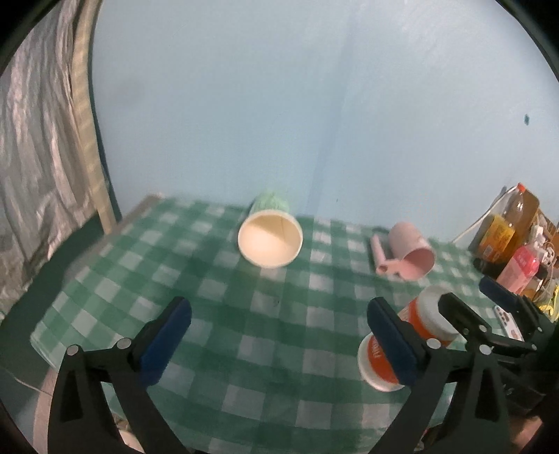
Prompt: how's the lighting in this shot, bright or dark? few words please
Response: fairly bright and even

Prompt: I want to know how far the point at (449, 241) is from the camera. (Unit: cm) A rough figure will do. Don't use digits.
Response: forty-six centimetres

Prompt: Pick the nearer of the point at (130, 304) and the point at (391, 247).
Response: the point at (130, 304)

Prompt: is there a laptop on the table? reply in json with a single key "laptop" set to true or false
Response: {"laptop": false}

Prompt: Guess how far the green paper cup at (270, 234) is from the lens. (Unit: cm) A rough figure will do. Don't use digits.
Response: thirty-five centimetres

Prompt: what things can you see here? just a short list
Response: cups, a pink mug, bottles, checkered tablecloth, silvery curtain, black gripper

